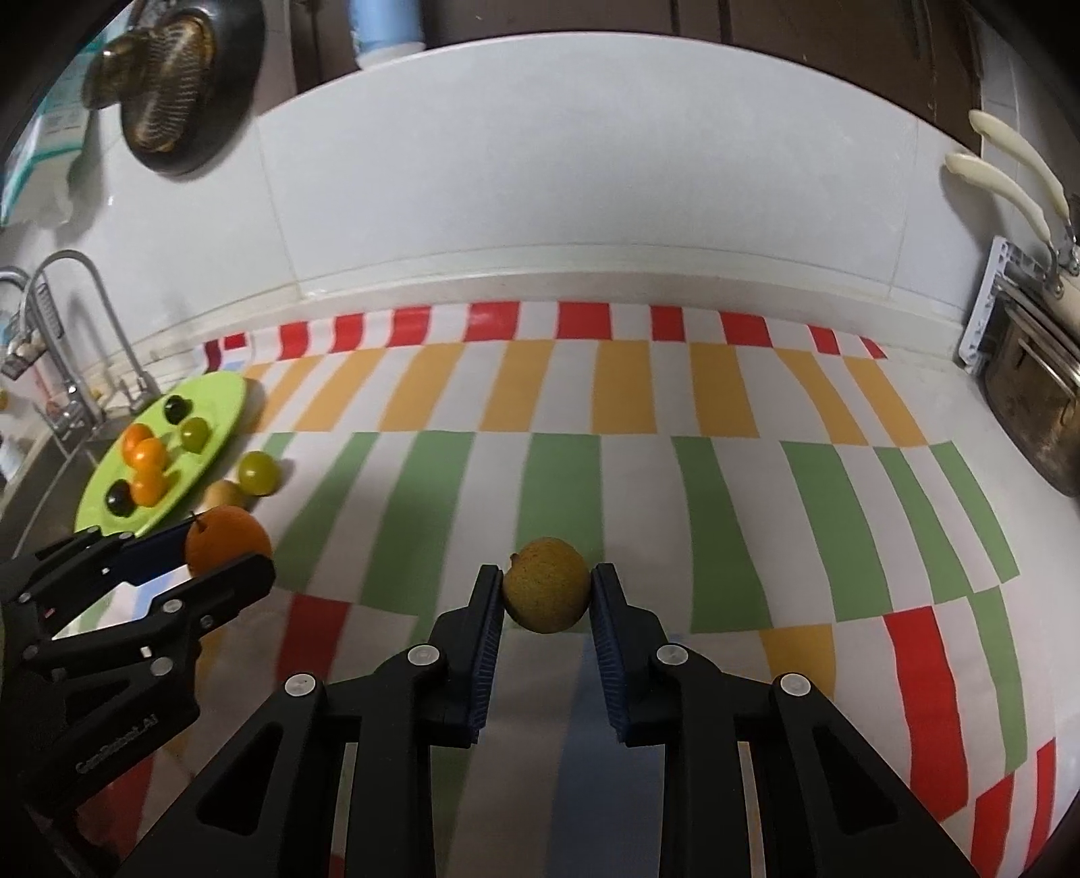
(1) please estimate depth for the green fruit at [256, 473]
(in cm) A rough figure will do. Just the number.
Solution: 20
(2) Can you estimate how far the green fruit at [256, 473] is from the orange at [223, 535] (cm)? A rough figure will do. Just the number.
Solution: 10
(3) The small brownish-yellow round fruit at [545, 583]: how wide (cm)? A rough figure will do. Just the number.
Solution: 2
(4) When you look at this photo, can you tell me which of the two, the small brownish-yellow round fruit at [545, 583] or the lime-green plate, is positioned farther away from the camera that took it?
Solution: lime-green plate
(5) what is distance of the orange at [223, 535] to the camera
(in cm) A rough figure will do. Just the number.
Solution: 12
